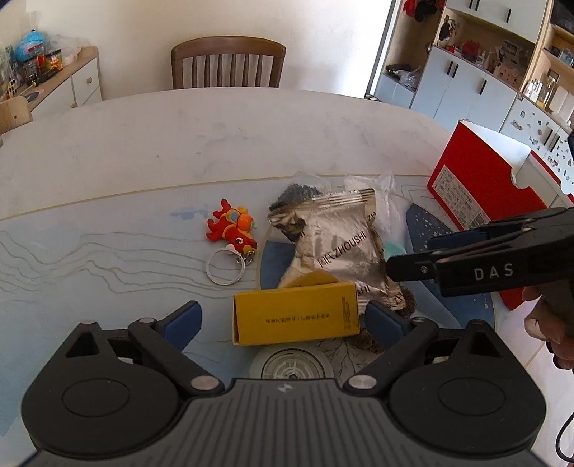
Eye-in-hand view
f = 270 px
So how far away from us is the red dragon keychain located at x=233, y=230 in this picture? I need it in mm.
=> Around 214 millimeters
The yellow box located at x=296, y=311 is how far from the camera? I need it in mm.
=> Around 141 millimeters
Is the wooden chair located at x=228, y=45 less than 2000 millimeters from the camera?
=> Yes
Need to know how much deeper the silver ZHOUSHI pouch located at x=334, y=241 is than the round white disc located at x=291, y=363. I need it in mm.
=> Around 35 millimeters
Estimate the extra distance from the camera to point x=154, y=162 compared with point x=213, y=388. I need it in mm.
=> Around 221 millimeters
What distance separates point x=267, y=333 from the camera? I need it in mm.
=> Around 137 millimeters
